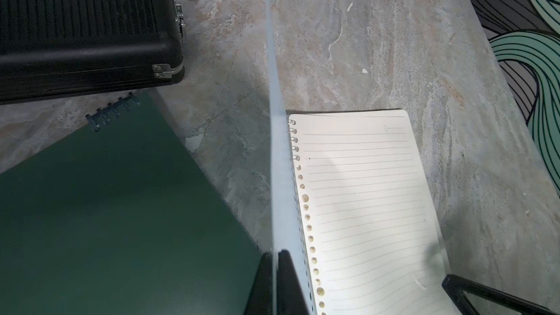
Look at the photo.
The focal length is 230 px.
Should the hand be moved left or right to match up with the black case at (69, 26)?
left
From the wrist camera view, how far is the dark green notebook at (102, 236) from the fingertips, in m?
0.172 m
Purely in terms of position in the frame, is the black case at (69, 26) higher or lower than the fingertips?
higher
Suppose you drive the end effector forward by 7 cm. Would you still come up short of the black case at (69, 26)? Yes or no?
yes
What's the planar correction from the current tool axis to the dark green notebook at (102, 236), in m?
left by 0.143 m and down by 0.069 m
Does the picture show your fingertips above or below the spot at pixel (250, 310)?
above
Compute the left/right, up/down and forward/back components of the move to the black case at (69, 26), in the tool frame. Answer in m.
left by 0.153 m, up by 0.078 m and forward by 0.119 m
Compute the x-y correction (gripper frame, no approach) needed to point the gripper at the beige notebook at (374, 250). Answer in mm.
right by 109 mm and down by 136 mm
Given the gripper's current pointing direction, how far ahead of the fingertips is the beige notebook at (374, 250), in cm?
10.4 cm
